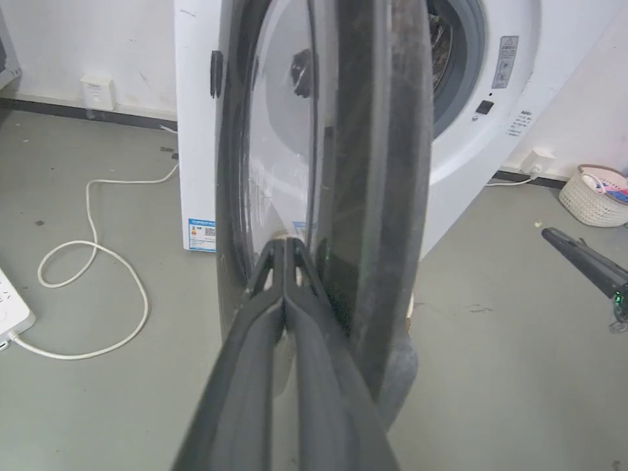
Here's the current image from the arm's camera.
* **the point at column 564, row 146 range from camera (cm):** 130.2
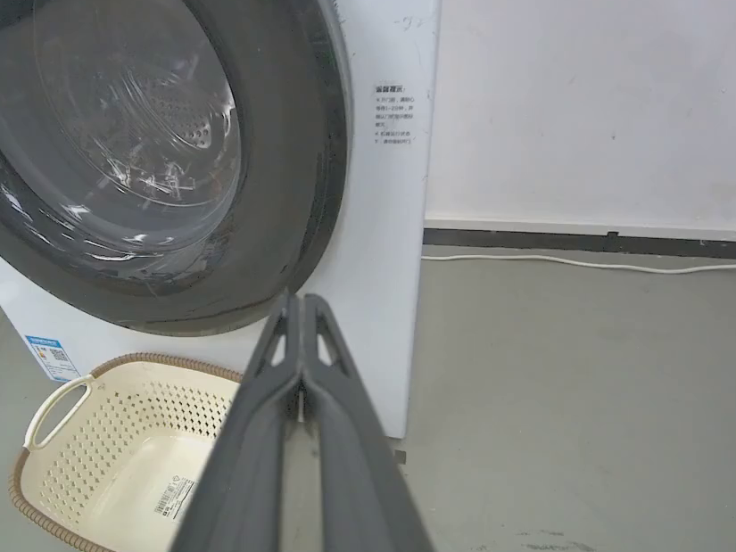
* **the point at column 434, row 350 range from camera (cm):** 80.0
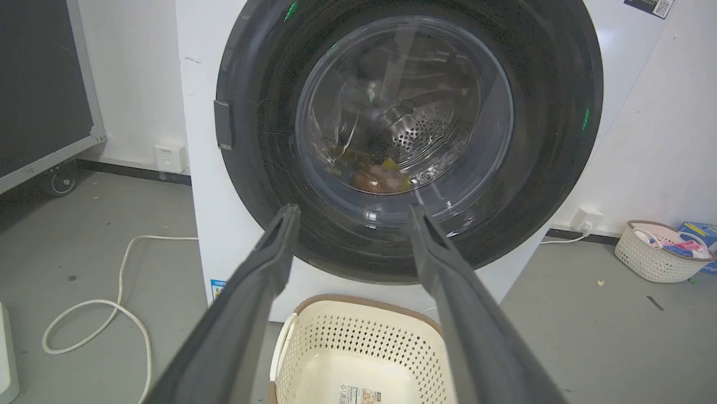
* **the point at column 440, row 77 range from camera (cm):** 38.1
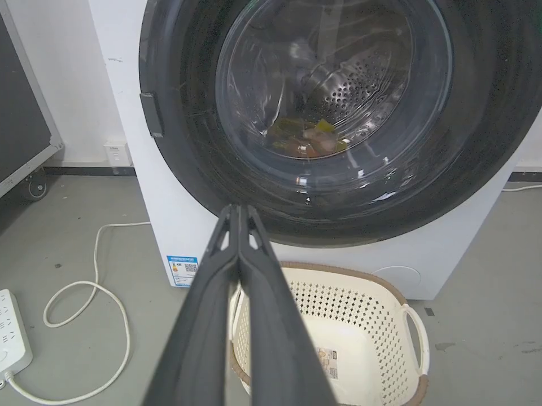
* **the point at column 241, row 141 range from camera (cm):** 43.9
